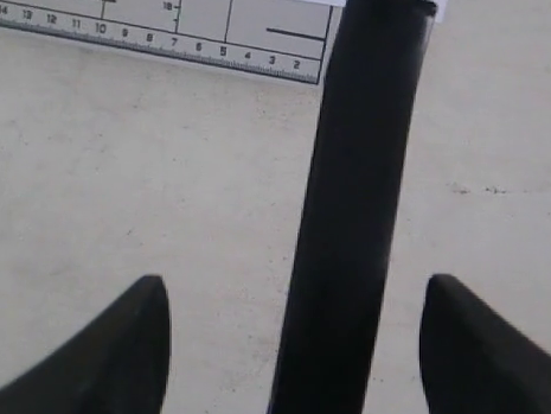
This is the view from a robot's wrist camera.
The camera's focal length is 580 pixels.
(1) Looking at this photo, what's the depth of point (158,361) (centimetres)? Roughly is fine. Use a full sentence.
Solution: Point (158,361) appears at a camera distance of 11 cm.
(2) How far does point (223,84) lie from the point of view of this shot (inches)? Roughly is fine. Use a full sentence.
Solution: The camera is separated from point (223,84) by 11 in.
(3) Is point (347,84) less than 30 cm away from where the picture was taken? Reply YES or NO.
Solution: YES.
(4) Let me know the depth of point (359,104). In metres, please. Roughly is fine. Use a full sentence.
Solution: Point (359,104) is at a depth of 0.12 m.
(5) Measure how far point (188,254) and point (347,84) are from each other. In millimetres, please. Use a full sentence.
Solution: From point (188,254) to point (347,84) it is 186 mm.
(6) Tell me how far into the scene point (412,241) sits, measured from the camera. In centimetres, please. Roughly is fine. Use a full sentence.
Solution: Relative to the camera, point (412,241) sits at a depth of 28 cm.
